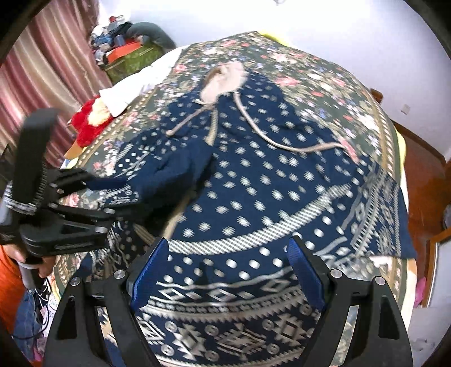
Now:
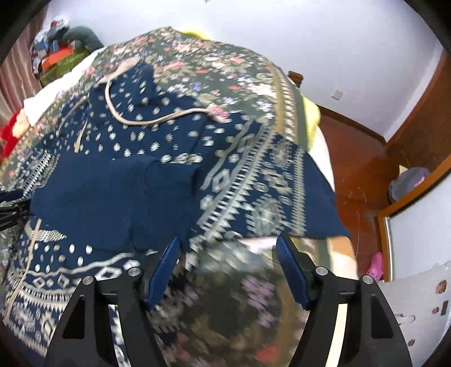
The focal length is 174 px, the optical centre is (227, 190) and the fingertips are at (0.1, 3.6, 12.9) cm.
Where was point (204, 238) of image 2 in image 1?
[354, 256]
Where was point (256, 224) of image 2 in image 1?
[381, 247]
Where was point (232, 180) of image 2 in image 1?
[367, 212]
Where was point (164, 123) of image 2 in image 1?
[312, 152]
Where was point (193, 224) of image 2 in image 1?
[348, 244]
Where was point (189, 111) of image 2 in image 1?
[331, 144]
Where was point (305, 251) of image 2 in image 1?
[398, 267]
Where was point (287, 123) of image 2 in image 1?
[388, 160]
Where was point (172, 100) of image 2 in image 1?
[315, 130]
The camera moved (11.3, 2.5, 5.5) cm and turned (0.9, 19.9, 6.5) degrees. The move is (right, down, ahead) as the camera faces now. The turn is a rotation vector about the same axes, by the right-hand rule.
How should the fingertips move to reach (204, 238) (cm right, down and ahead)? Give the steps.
Same point in image 1: (354, 256)
Lens distortion: too large to triangulate
Depth ≈ 13.5 cm
Right of the camera = (x − centre x) × depth / focal length = (204 − 227) × 13.5 / 174 = -1.8 cm
Down from the camera = (y − centre y) × depth / focal length = (238 − 190) × 13.5 / 174 = 3.7 cm
Offset = (right, down, depth) − fingertips = (-1.8, 3.7, 13.5) − (0.1, 3.6, 12.9) = (-1.9, 0.1, 0.6) cm
Between the fingers? maybe
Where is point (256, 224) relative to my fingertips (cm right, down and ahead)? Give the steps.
Same point in image 1: (381, 247)
Lens distortion: too large to triangulate
Depth ≈ 14.8 cm
Right of the camera = (x − centre x) × depth / focal length = (256 − 227) × 14.8 / 174 = 2.5 cm
Down from the camera = (y − centre y) × depth / focal length = (224 − 190) × 14.8 / 174 = 2.9 cm
Offset = (right, down, depth) − fingertips = (2.5, 2.9, 14.8) − (0.1, 3.6, 12.9) = (2.4, -0.7, 1.9) cm
Between the fingers? no
